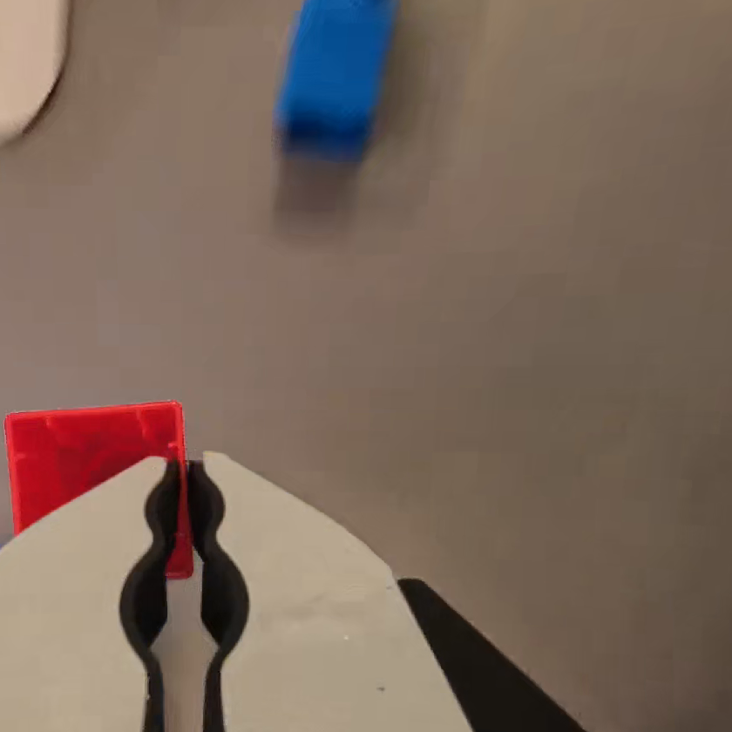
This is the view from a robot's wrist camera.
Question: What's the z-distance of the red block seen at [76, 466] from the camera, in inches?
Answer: 5.0

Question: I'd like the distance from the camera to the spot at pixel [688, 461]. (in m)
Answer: 0.293

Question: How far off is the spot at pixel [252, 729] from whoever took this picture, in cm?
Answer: 6.7

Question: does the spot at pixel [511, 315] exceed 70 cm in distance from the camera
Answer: no

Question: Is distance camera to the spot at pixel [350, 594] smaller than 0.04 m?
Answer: no

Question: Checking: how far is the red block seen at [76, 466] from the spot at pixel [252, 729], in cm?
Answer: 7.8

